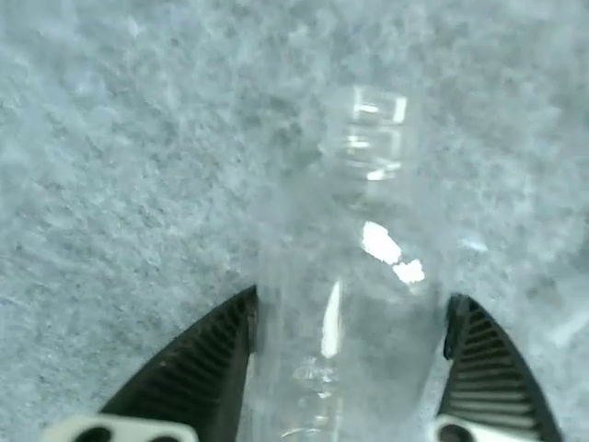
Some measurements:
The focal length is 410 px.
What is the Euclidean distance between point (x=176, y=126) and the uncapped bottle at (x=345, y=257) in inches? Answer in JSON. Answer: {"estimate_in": 2.2}
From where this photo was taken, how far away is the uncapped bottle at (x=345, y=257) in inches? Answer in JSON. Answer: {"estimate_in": 4.4}
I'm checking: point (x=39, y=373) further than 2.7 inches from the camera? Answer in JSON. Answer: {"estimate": true}
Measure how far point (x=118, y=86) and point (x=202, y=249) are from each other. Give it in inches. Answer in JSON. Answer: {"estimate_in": 1.8}
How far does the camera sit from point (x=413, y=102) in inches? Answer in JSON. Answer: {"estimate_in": 3.8}
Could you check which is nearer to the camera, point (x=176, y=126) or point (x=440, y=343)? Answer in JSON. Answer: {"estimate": "point (x=176, y=126)"}
